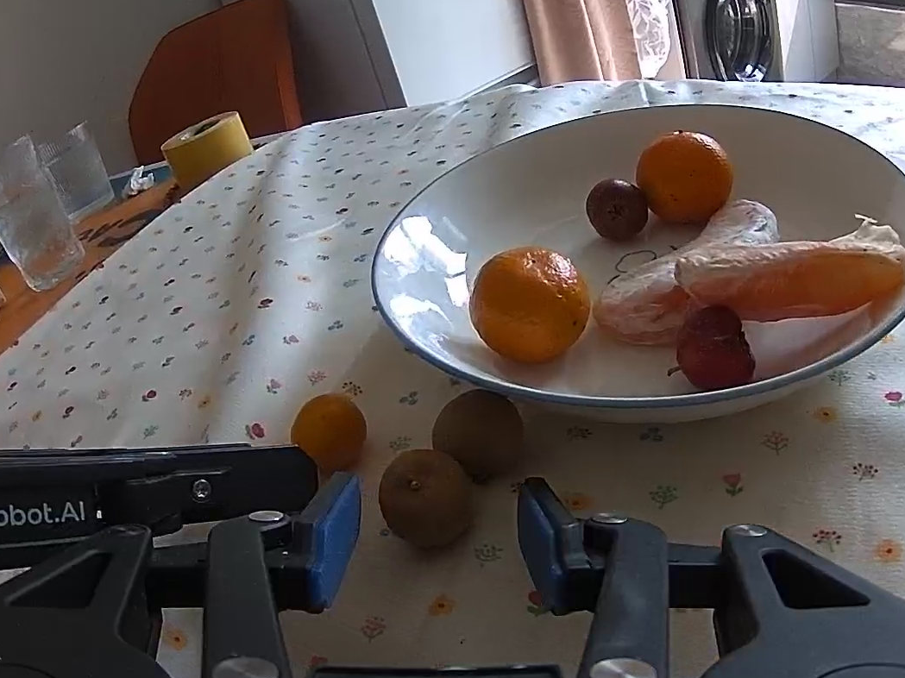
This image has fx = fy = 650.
A time-of-flight sensor at the camera times light round trips. Which gives the longer round trip: the big peeled citrus segment near column 763, row 280 or the yellow tape roll near column 212, row 144?

the yellow tape roll

In the horizontal range covered by the yellow tape roll near column 212, row 144 and the red fruit near column 711, row 350, is the red fruit near column 711, row 350 at the left or right end?

right

Which way does the red fruit near column 711, row 350 slide in the picture if it's pulled toward the yellow tape roll near column 212, row 144, left or right?

left

Of right or left, which half of the picture contains the big peeled citrus segment near column 763, row 280?

right

